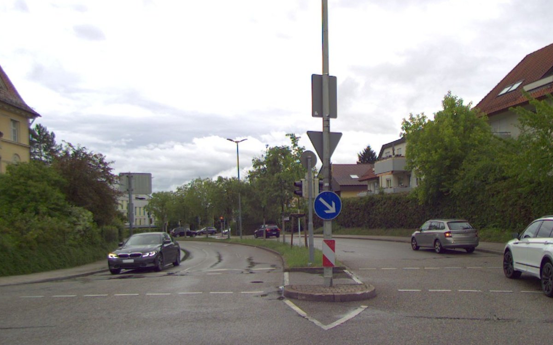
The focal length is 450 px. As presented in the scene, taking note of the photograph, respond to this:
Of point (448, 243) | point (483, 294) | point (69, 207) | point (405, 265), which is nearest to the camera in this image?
point (483, 294)

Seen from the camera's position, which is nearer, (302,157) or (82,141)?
(302,157)

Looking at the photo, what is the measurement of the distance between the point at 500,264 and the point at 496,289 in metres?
4.70

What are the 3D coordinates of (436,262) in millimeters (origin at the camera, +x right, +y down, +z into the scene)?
(5056, 2752, 14030)

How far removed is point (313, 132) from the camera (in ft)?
32.2

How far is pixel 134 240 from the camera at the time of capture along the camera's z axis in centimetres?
1618

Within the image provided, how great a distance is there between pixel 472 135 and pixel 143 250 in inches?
873

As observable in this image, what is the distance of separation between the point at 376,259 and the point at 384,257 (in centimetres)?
98

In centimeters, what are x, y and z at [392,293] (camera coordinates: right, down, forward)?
(230, 231, 876)

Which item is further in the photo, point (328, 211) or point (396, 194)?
point (396, 194)

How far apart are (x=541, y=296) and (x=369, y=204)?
31.4 metres

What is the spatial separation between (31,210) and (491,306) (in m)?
19.6

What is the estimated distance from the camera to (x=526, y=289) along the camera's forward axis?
9.44 meters

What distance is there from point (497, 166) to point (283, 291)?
20363 millimetres

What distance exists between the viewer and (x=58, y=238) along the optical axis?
62.7 ft

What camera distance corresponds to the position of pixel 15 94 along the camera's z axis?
3689 cm

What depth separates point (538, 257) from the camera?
32.1ft

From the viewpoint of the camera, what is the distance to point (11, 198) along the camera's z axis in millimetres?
20846

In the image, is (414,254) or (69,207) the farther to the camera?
(69,207)

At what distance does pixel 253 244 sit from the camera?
1074 inches

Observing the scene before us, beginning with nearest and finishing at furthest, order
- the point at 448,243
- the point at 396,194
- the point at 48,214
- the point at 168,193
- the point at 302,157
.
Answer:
the point at 302,157 → the point at 448,243 → the point at 48,214 → the point at 396,194 → the point at 168,193

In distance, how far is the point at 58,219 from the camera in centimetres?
1935

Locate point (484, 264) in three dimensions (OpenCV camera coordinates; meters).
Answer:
(6.41, 2.74, 13.66)
